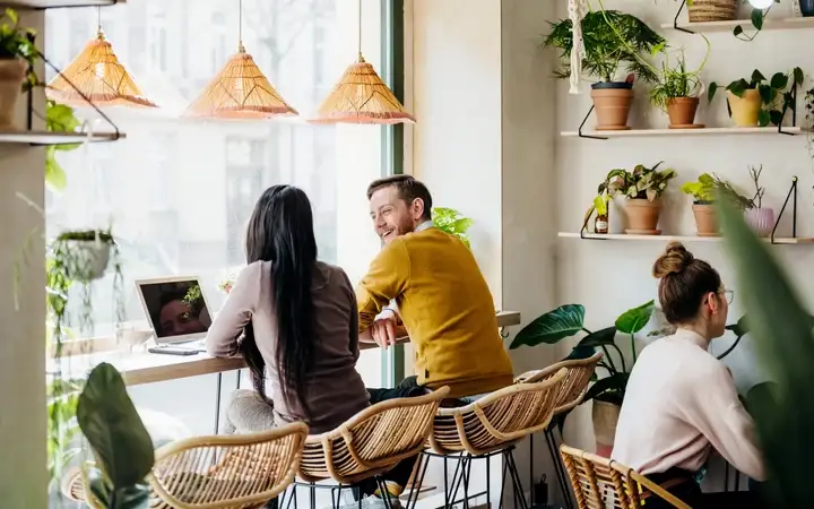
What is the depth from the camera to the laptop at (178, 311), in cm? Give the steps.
Opposite edges: (173, 277), (173, 354)
Physical size across the view: about 24.5 cm
Size in the image = 354 - 277 = 77 px
Focal length: about 1070 px
Depth = focal length * physical size / size in the image = 1070 * 24.5 / 77 = 340.5 cm
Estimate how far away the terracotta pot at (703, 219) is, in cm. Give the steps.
Opposite edges: (702, 203), (709, 236)
Physical size across the view: about 12.9 cm
Size in the image = sqrt((709 - 702)^2 + (236 - 203)^2) = 34 px
Depth = focal length * physical size / size in the image = 1070 * 12.9 / 34 = 406.0 cm
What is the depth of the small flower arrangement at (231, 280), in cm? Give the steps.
Opposite edges: (238, 266), (224, 294)
Physical size across the view: about 10.4 cm
Size in the image = sqrt((238 - 224)^2 + (294 - 266)^2) = 31 px
Depth = focal length * physical size / size in the image = 1070 * 10.4 / 31 = 359.0 cm
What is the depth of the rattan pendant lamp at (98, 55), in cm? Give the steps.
Opposite edges: (45, 91), (141, 92)
Physical size across the view: about 27.9 cm
Size in the image = sqrt((141 - 45)^2 + (92 - 91)^2) = 96 px
Depth = focal length * physical size / size in the image = 1070 * 27.9 / 96 = 311.0 cm
